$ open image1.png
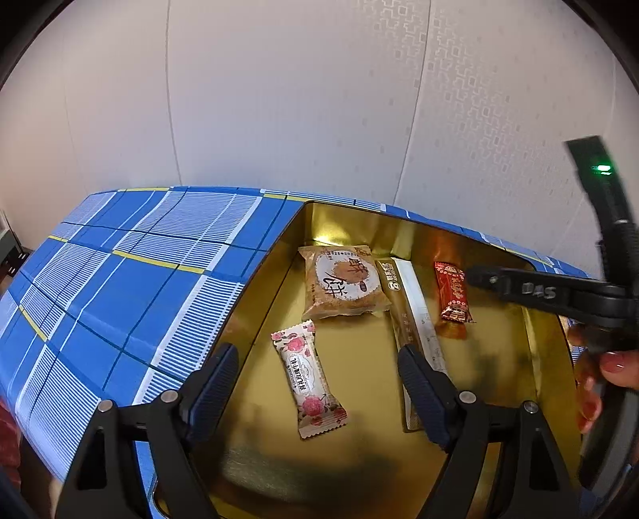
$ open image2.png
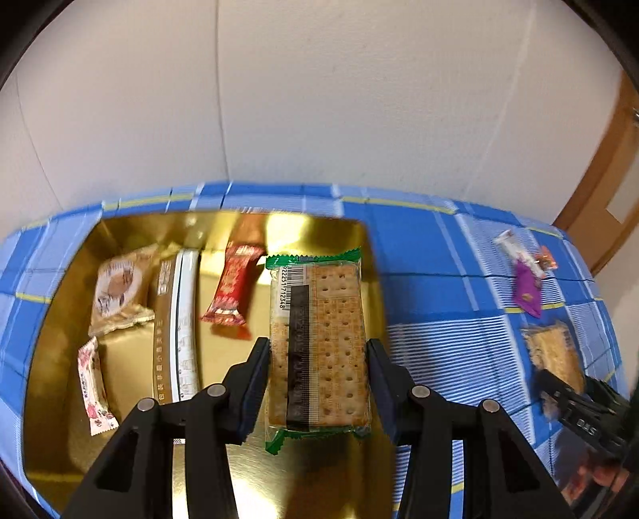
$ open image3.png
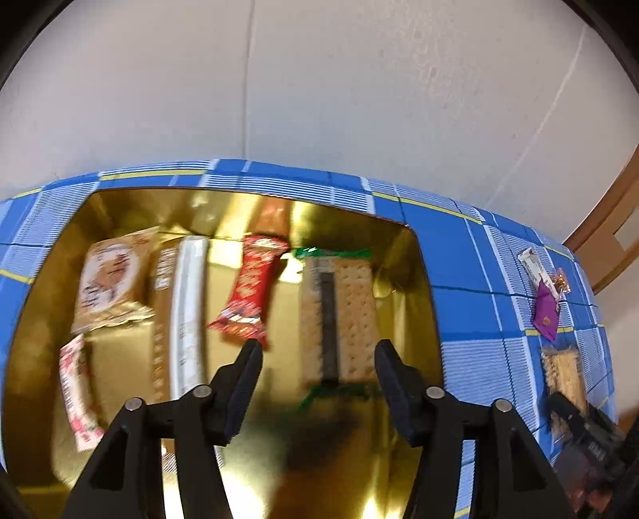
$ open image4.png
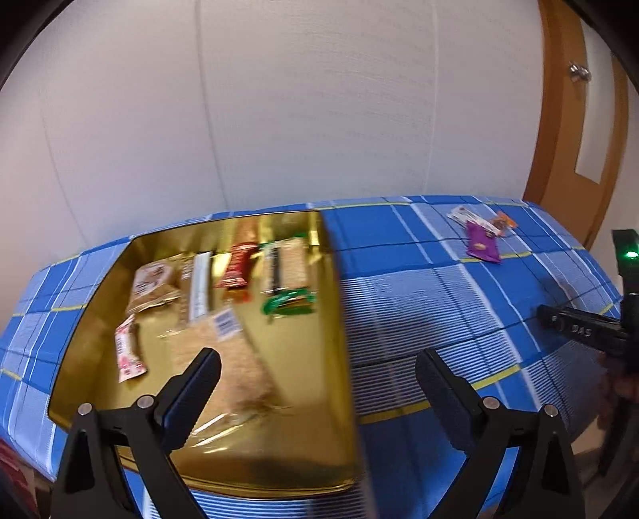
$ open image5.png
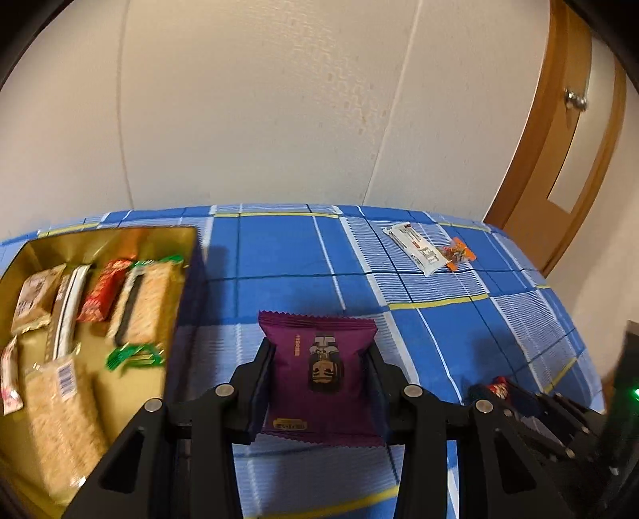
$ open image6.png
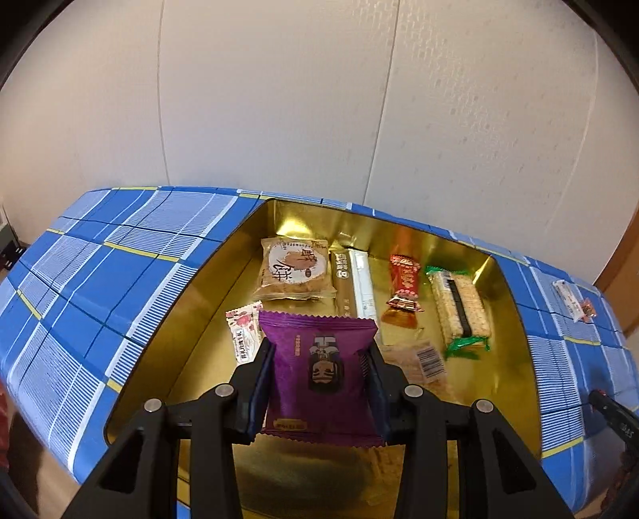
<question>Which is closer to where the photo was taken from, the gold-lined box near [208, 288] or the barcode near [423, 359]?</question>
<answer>The barcode</answer>
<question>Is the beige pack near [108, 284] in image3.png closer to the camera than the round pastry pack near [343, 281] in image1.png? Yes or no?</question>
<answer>Yes</answer>
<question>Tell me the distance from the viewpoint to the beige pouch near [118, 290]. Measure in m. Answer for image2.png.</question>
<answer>Approximately 0.160 meters</answer>
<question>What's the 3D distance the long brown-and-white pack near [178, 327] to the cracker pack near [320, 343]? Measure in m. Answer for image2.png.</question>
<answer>Approximately 0.120 meters</answer>
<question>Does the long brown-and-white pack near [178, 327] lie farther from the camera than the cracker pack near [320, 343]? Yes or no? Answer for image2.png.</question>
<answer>Yes</answer>
